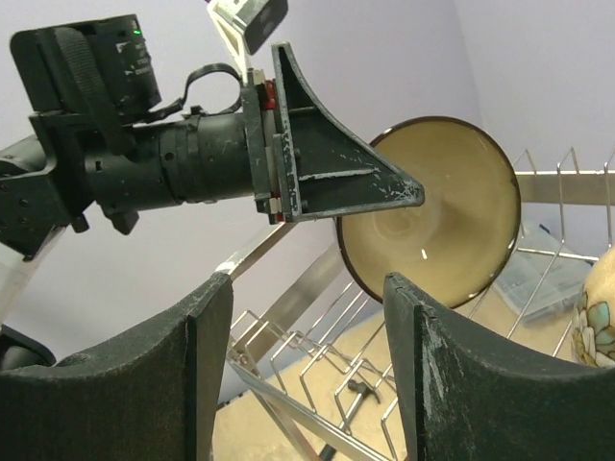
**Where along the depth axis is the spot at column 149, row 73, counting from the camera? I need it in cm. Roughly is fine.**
Close to 26 cm.

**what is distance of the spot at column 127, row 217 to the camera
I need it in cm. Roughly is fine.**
29 cm.

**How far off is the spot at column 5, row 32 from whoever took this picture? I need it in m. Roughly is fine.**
Around 0.54 m.

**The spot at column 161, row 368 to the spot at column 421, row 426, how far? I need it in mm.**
Roughly 62 mm.

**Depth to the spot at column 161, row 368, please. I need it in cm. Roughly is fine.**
Around 8 cm.

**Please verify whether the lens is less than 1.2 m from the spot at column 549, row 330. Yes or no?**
Yes

